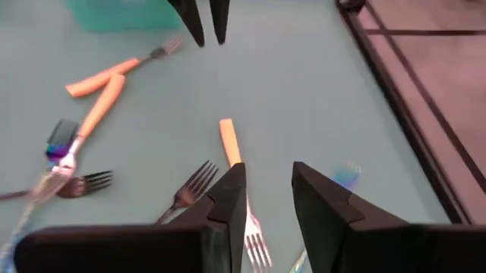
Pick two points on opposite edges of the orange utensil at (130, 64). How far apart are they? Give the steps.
Actual size ≈ 19.7 cm
Opposite edges: (69, 93), (181, 42)
Size in pixels = sqrt((181 - 69)^2 + (93 - 42)^2) = 123 px
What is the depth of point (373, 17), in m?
2.09
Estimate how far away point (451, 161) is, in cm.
146.7
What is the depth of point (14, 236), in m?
0.26
